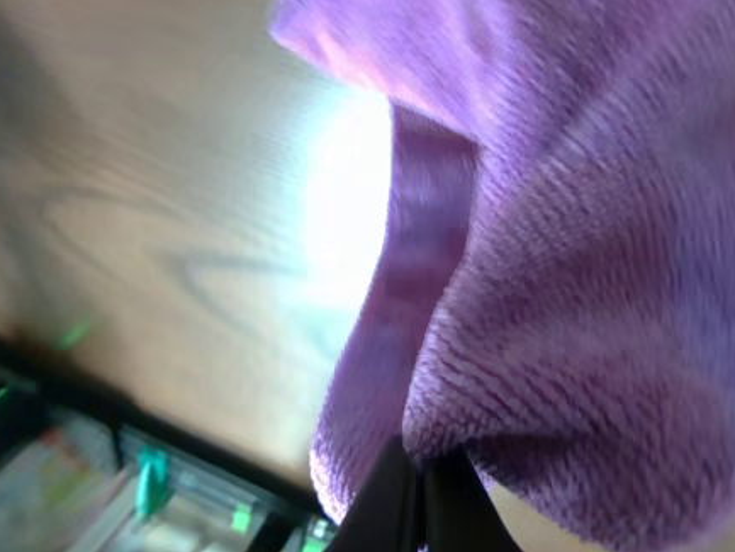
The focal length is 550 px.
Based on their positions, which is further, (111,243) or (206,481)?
(206,481)

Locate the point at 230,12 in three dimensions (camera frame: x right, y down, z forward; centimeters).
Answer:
(-6.2, -12.1, 25.6)

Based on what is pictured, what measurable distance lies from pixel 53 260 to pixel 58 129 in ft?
0.363

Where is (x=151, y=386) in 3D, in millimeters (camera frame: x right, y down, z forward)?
(-167, 86, 445)

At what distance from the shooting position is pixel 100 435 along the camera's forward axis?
46.4cm

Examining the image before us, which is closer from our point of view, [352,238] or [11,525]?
[352,238]

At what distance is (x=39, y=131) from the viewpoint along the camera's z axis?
347mm

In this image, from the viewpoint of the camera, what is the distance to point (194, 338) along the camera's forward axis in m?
0.392

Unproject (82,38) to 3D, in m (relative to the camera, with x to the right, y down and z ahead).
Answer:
(-0.148, -0.124, 0.297)

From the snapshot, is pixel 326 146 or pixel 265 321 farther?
pixel 265 321

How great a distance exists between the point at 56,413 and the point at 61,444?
0.032m

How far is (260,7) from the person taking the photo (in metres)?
0.249

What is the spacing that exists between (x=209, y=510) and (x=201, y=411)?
0.099m

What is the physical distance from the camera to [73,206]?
371mm

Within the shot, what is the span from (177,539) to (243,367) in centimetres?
19.3

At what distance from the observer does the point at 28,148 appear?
14.14 inches

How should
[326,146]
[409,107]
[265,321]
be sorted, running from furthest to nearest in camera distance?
[265,321], [326,146], [409,107]

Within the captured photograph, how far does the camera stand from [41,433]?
47.6cm

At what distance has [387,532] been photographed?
6.1cm

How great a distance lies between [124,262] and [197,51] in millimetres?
165

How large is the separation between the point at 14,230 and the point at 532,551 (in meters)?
0.425

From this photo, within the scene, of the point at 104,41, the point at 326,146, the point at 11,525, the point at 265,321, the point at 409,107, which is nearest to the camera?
the point at 409,107

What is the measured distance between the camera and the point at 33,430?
0.470 meters
